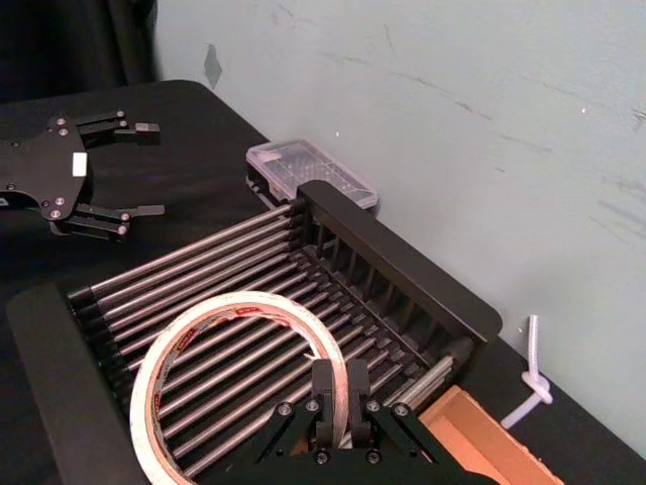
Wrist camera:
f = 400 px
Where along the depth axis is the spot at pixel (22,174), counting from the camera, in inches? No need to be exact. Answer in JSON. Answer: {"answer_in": 11}
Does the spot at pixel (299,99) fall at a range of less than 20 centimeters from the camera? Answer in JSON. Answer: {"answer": false}
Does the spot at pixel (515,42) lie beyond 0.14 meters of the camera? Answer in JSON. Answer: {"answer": true}
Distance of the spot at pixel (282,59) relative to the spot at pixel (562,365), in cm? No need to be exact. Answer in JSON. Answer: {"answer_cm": 48}
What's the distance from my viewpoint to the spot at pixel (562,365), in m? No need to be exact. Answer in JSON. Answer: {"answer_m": 0.34}
